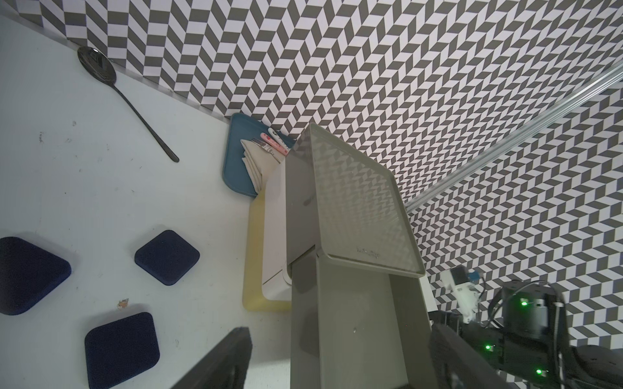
Q1. Which sits closer to the camera, pixel x=258, y=330 or pixel x=274, y=32, in this frame?
A1. pixel x=258, y=330

Q2. What's the depth to the yellow tier at x=254, y=269? [millimetres] A rough figure will do.
A2. about 341 mm

Q3. Ranking pixel x=173, y=176 and the white tier at x=274, y=235 by distance from the camera, which comes out farther?
A3. pixel x=173, y=176

Q4. How long would a straight line from the white tier at x=274, y=235 to the yellow tier at x=254, y=269 be? [millimetres] A rough figure will do.
A4. about 71 mm

Q5. Range to pixel x=529, y=355? [millimetres] A rough figure will do.
A5. about 290 mm

Q6. What's the z-distance of pixel x=400, y=226 from the camera? [millimetres] A rough figure will do.
A6. about 369 mm

